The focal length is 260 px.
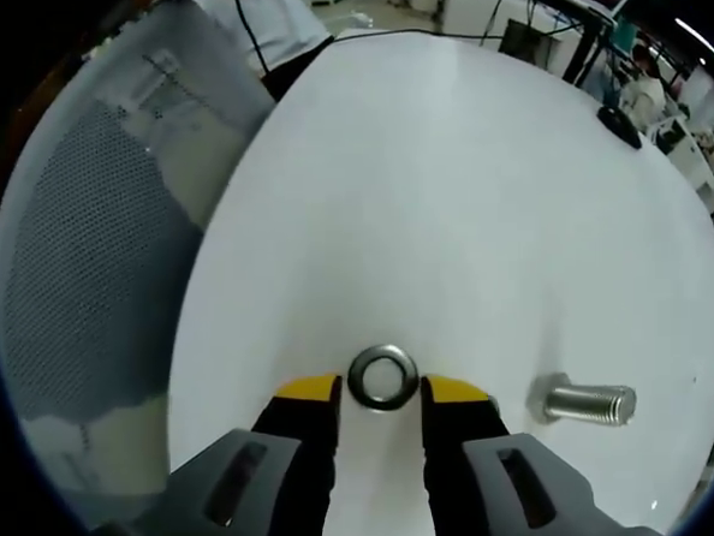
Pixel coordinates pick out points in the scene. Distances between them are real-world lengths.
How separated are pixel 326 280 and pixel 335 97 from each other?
175mm

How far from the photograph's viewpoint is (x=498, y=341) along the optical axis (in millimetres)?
124

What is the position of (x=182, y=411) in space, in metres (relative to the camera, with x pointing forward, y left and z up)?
(0.120, 0.118, -0.095)

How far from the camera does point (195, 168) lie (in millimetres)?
159

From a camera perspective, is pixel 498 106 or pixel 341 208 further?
pixel 498 106

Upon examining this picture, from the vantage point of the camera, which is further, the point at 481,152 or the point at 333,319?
the point at 481,152

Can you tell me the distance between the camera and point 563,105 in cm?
20.5

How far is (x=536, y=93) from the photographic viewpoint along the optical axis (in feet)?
0.690

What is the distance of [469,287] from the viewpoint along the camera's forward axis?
13.6cm

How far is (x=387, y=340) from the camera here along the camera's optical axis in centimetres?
13.0

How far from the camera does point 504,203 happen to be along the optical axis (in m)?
0.153

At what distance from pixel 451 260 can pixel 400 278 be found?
32 millimetres

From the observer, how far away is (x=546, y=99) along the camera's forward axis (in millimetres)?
207

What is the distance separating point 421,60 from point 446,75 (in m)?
0.044

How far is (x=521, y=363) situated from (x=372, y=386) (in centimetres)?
8.7

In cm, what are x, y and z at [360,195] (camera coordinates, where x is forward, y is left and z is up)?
(16.0, -0.2, 4.7)

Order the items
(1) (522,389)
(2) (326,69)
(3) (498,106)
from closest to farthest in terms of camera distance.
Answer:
(1) (522,389) → (3) (498,106) → (2) (326,69)

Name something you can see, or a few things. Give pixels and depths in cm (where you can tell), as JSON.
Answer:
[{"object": "grey mesh chair", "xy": [100, 272]}, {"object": "white table", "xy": [459, 188], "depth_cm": 15.9}, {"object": "upright bolt", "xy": [584, 402]}, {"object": "steel washer", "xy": [382, 376], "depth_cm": 12.3}]
